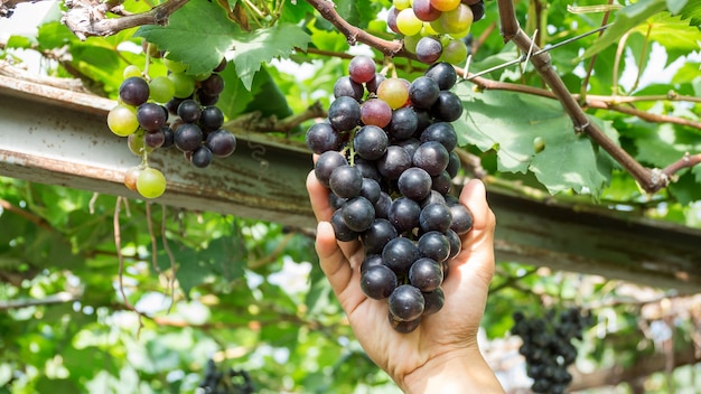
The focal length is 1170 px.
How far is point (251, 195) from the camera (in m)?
0.861
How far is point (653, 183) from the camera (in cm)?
85.5
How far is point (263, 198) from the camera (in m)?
0.869
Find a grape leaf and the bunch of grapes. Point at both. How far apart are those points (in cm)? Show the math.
Grape leaf: pixel (522, 134), depth ≈ 84.3 cm
Bunch of grapes: pixel (395, 181), depth ≈ 68.9 cm
Difference across the image ≈ 10.4 cm
Depth difference = 84.3 - 68.9 = 15.4 cm
Straight-line distance = √(difference across the image² + depth difference²) = √(10.4² + 15.4²) = 18.6 cm
